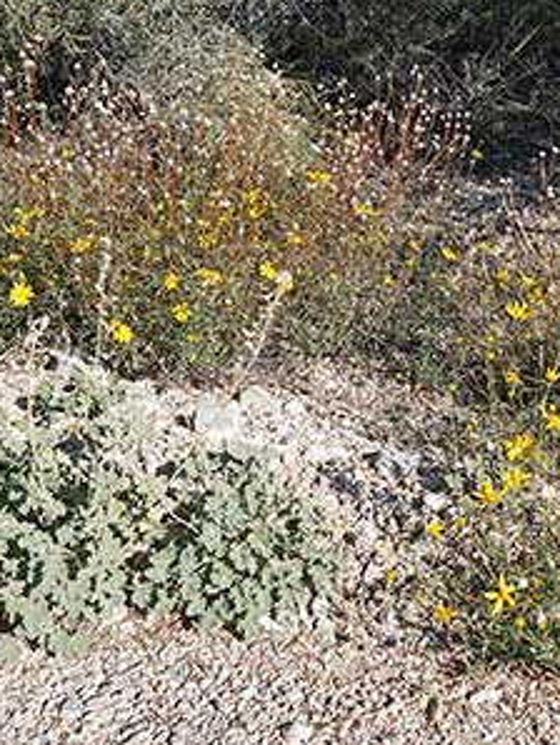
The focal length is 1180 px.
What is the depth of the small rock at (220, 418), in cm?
333.6
